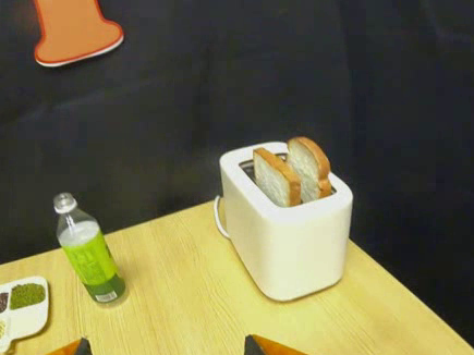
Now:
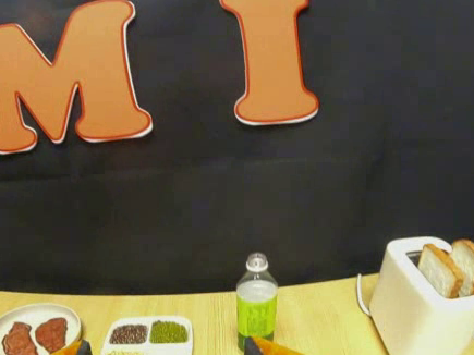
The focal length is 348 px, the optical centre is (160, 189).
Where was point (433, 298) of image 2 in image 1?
[267, 208]
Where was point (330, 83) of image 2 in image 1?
[132, 9]
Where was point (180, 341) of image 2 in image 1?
[37, 301]
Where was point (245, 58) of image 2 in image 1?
[36, 4]
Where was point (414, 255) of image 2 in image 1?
[248, 165]
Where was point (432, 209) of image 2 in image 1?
[278, 112]
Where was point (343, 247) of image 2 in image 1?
[189, 170]
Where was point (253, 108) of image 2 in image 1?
[53, 50]
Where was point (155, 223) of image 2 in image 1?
out of view
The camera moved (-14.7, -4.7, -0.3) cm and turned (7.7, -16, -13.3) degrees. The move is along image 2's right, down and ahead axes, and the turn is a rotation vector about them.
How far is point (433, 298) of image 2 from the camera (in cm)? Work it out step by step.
Same point in image 1: (267, 208)
Lens distortion: too large to triangulate
Depth ≈ 33.3 cm
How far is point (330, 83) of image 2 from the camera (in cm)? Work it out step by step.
Same point in image 1: (132, 9)
Lens distortion: too large to triangulate
Depth ≈ 58.0 cm
